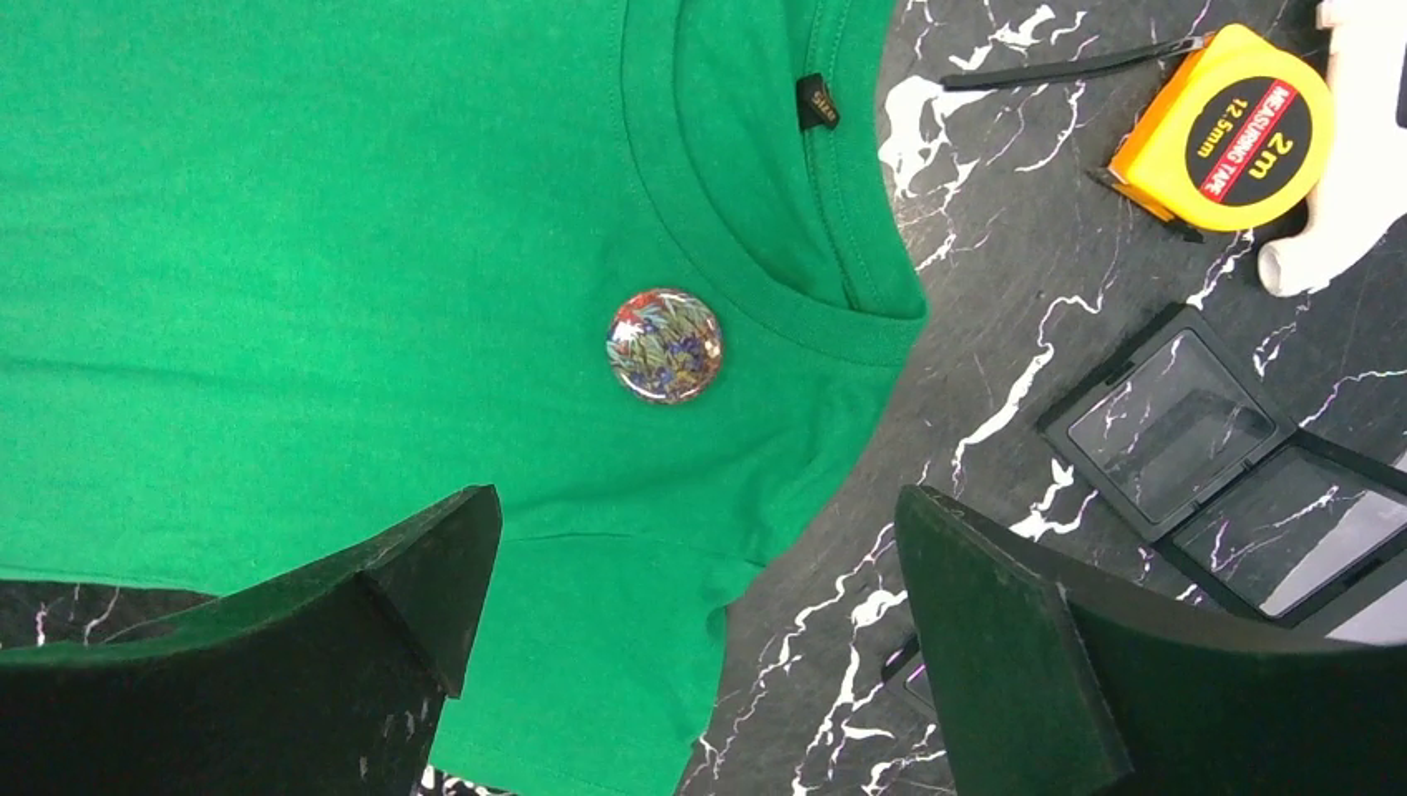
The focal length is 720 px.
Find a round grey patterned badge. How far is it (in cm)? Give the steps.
Location: (664, 347)
Endpoints: (608, 346), (722, 346)
Apparent size = 722 − 608 = 114 px
Real size ≈ 4.4 cm
Distance from the camera = focal length × real size / apparent size = 720 × 4.4 / 114 = 27.8 cm
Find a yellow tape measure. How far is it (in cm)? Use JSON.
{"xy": [1220, 131], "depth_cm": 23.3}
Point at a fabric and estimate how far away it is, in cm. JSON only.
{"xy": [301, 249], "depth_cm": 26.6}
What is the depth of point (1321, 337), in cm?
27.0
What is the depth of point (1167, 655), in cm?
6.3
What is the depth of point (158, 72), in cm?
24.9
